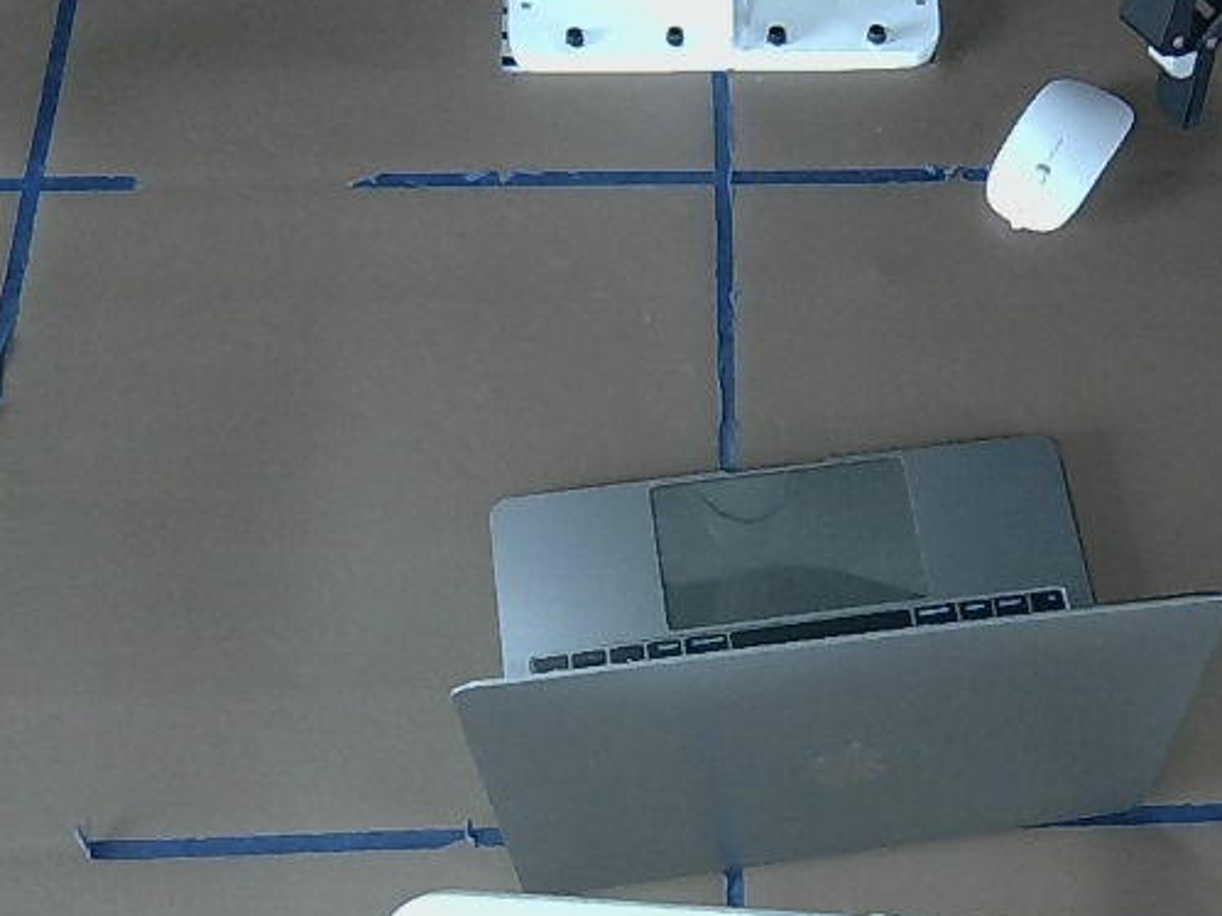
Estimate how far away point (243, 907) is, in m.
0.811
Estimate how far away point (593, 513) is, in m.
0.888
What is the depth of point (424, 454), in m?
0.915
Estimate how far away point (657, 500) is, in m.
0.897
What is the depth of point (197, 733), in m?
0.845
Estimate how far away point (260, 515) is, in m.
0.891
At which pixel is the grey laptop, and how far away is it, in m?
(740, 672), 0.652 m
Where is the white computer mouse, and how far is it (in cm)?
(1059, 148), 98.6 cm
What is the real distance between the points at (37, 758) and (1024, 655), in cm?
50.5
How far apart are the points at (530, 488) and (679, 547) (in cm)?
9.1
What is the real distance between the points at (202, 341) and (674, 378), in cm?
26.2
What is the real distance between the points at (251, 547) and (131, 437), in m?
0.102
